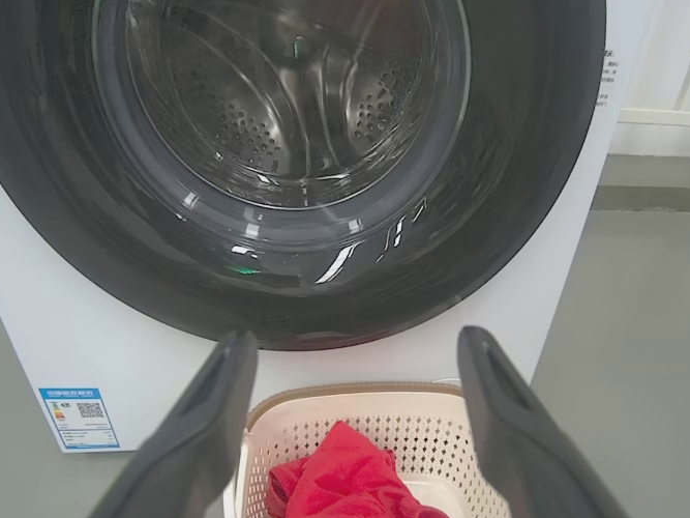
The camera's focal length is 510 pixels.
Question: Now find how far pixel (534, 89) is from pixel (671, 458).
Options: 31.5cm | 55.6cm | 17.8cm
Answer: 55.6cm

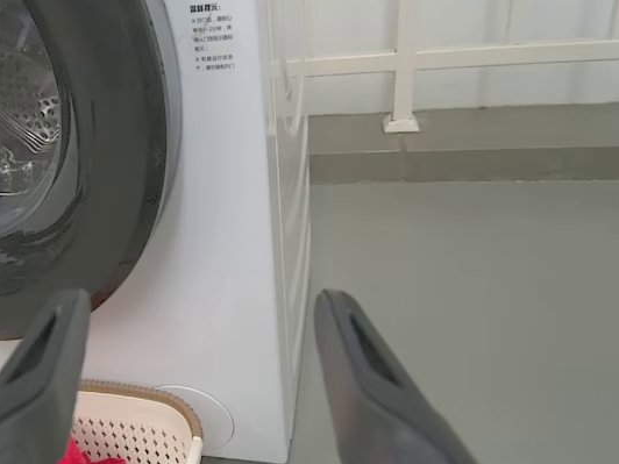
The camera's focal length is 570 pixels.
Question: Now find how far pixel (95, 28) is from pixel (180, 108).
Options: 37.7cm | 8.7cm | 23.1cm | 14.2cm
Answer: 8.7cm

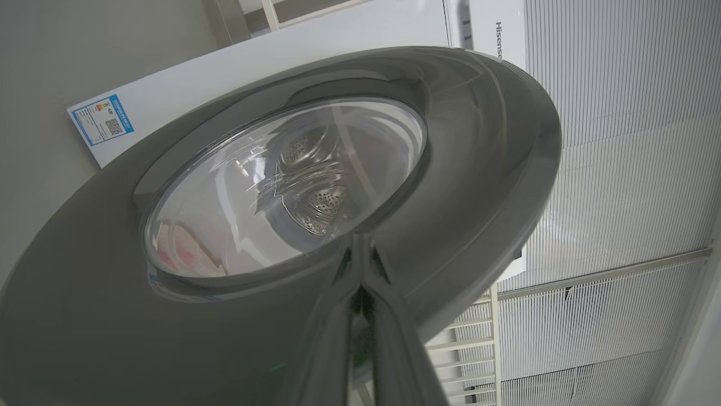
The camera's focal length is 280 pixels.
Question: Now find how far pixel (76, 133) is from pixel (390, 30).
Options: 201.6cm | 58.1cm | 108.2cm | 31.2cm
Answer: 58.1cm

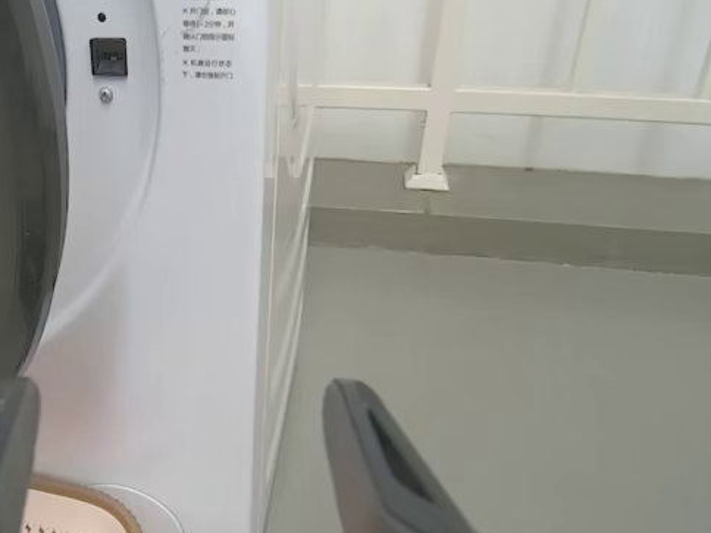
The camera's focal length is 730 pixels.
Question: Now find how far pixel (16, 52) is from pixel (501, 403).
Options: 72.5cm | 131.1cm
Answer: 72.5cm

